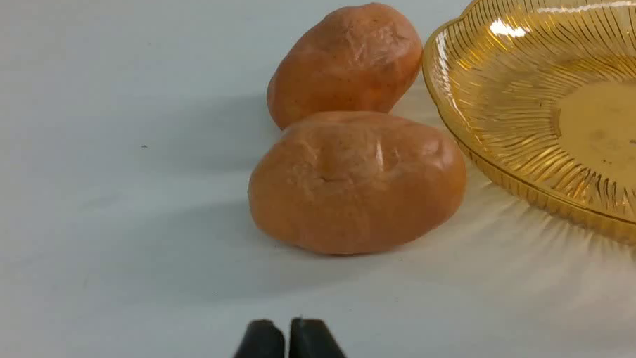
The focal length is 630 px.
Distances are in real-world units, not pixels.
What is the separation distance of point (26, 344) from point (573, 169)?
27.2 centimetres

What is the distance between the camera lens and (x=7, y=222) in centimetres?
31.0

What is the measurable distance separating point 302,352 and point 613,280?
229 millimetres

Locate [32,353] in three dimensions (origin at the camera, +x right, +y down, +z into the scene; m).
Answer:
(-0.118, 0.072, 0.252)

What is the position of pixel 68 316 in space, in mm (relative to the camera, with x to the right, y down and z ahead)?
(-108, 60, 267)

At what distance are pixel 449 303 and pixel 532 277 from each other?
0.04m

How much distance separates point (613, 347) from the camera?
26.1 centimetres

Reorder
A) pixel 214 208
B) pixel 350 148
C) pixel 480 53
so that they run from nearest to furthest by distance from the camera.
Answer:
pixel 350 148
pixel 214 208
pixel 480 53

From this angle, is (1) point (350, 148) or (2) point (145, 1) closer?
(1) point (350, 148)

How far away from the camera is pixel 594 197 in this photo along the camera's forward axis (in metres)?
0.31

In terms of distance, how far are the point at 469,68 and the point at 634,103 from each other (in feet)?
0.30

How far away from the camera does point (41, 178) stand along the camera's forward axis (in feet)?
1.11

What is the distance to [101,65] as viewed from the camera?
42.5 cm

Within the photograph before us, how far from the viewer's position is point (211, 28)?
464 millimetres

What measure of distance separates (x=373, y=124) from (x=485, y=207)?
90 mm

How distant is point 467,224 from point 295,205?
97 millimetres

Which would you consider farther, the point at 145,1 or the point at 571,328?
the point at 145,1

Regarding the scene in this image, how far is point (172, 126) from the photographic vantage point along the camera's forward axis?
37.4 centimetres

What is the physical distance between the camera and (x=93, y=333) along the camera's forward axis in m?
0.26

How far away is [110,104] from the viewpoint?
390 millimetres

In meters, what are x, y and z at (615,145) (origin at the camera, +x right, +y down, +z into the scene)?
(0.154, -0.017, 0.346)

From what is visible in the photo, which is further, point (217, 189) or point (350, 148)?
point (217, 189)

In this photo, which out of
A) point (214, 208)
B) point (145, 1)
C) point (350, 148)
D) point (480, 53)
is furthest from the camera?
point (145, 1)
